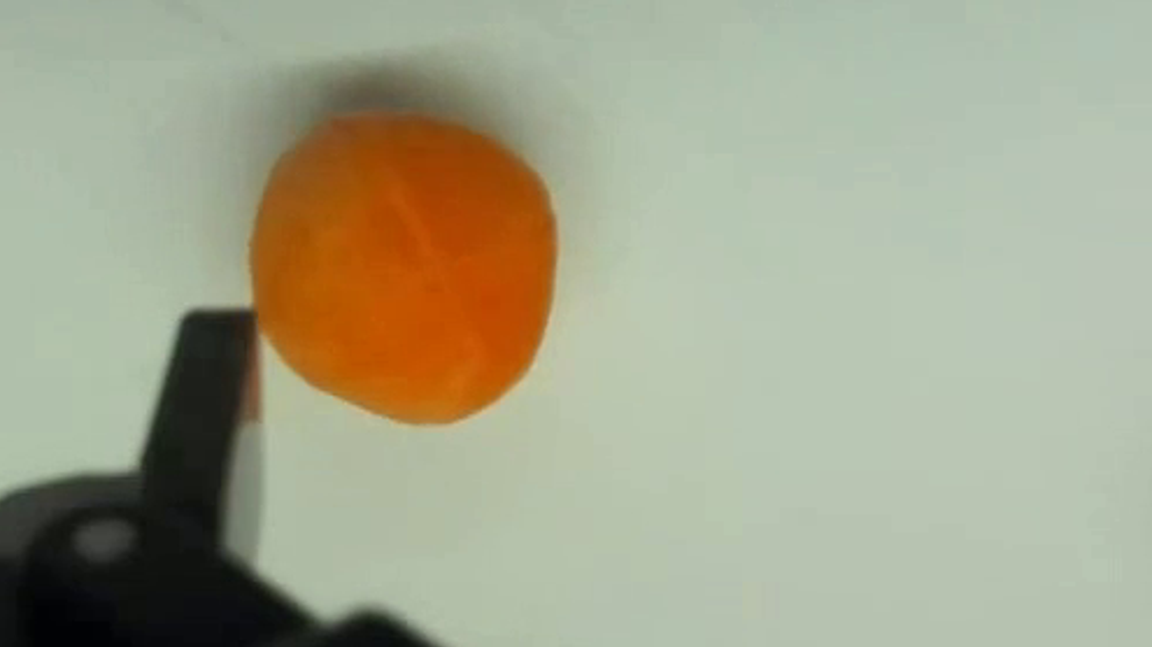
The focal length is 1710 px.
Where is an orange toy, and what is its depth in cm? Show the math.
Location: (406, 215)
Edge pixels: (256, 215), (548, 313)
Size in the image = √((548 - 256)² + (313 - 215)²) = 308 px
Physical size ≈ 5.5 cm
Distance from the camera = focal length × physical size / size in the image = 1710 × 5.5 / 308 = 30.5 cm
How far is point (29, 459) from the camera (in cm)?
34.5
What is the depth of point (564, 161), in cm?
33.3
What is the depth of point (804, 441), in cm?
34.3
